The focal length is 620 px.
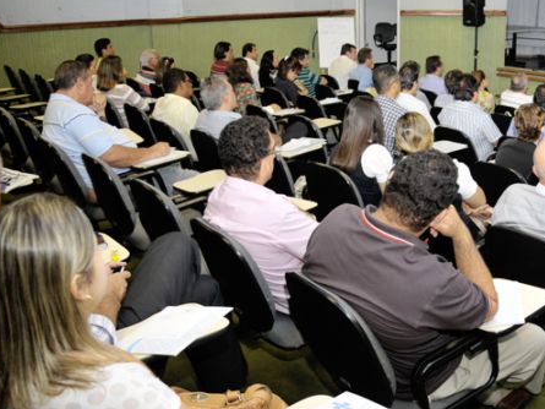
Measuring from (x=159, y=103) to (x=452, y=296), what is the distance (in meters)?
4.21

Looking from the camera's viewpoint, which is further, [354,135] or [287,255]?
[354,135]

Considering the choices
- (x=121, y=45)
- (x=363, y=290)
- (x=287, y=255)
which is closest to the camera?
(x=363, y=290)

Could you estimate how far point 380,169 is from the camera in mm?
3698

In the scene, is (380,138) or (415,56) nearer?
(380,138)

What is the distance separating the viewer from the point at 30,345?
137 cm

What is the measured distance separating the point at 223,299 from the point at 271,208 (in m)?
0.48

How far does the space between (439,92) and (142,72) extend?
4072 mm

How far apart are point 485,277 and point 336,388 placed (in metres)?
1.06

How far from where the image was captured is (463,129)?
5.01 metres

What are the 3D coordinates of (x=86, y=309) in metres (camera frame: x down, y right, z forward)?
(0.24, -0.43, 1.50)

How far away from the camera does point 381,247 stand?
2.01m

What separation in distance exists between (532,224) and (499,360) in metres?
0.64

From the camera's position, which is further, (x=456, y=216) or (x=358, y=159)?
(x=358, y=159)

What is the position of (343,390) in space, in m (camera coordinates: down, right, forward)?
(0.72, 0.28, 2.43)

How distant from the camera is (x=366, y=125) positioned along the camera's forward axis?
389 centimetres

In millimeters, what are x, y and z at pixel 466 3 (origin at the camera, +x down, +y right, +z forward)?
(-3849, 3692, 11360)

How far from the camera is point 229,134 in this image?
288cm

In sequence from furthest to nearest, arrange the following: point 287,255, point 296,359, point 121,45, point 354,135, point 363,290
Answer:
point 121,45 > point 354,135 > point 296,359 > point 287,255 > point 363,290

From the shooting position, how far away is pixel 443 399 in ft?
7.04

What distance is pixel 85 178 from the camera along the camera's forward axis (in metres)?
4.49

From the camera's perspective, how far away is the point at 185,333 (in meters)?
1.94

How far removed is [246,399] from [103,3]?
9.61 metres
